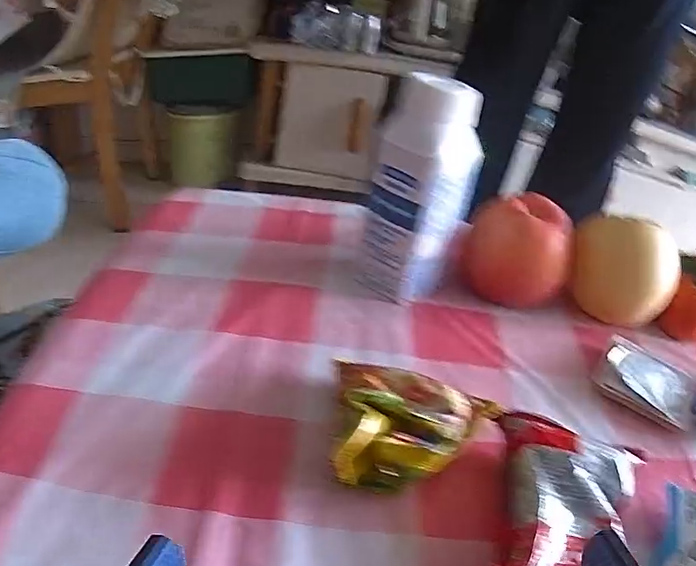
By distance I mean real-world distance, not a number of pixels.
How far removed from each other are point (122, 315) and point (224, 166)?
1.230m

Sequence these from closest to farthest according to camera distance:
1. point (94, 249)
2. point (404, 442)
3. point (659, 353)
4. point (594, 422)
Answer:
point (404, 442), point (594, 422), point (659, 353), point (94, 249)

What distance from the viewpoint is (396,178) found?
303 millimetres

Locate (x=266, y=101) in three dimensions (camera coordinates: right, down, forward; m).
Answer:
(-0.210, -0.472, 1.335)

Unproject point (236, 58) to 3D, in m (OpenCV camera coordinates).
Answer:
(-0.294, -0.601, 1.327)

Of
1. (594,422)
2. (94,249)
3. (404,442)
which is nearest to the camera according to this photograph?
(404,442)

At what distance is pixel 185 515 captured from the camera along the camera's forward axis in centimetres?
19.1

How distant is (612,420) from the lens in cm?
26.7

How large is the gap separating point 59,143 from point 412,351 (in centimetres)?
172.5

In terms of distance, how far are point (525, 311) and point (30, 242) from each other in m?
0.522

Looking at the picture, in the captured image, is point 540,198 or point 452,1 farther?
point 452,1

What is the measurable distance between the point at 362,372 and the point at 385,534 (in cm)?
7.2

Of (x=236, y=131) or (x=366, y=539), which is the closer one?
(x=366, y=539)

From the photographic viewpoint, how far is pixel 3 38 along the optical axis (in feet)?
3.094

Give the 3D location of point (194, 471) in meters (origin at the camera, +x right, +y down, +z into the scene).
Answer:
(-0.065, 0.076, 0.210)

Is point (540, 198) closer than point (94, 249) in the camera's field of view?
Yes

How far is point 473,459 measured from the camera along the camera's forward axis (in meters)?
0.231

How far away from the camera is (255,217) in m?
0.415

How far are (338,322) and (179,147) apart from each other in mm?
1264

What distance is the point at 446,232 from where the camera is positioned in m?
0.318

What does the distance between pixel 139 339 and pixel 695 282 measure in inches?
14.58

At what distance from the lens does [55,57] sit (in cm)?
104.0

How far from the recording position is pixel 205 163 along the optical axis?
4.695 ft
